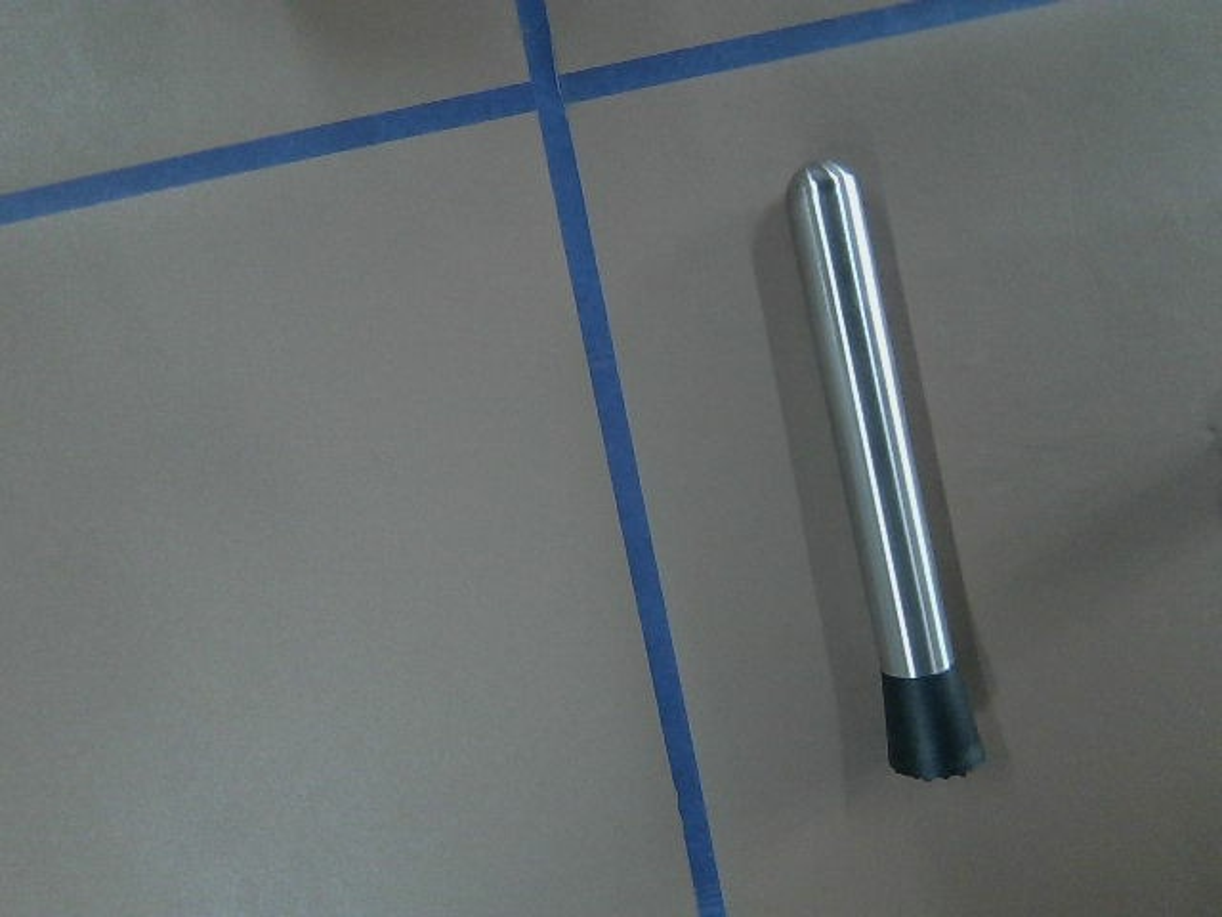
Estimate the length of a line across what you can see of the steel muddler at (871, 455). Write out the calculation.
Physical size: about 20.8 cm
Opposite edges: (809, 167), (941, 778)
Size in the image = sqrt((941 - 809)^2 + (778 - 167)^2) = 625 px
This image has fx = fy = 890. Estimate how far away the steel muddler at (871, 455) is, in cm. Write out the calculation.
Distance = focal length * physical size / size in the image = 890 * 20.8 / 625 = 29.6 cm
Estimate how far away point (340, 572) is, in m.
0.315
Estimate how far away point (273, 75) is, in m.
0.300
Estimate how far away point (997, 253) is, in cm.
30.4
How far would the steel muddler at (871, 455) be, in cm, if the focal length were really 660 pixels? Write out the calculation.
Distance = focal length * physical size / size in the image = 660 * 20.8 / 625 = 22.0 cm
